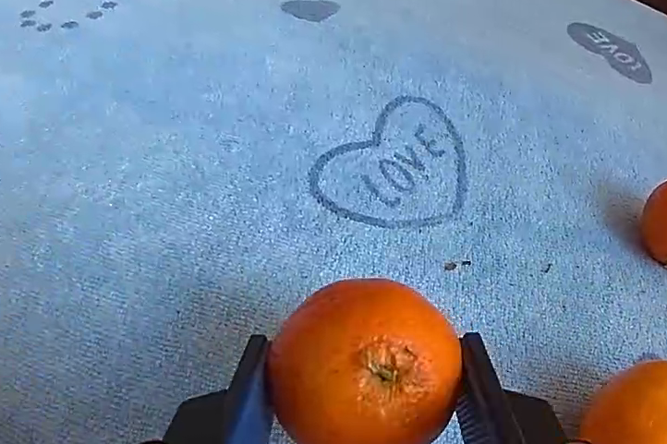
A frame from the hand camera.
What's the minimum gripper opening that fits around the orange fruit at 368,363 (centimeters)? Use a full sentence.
To grasp the orange fruit at 368,363, the gripper must open about 3.8 cm.
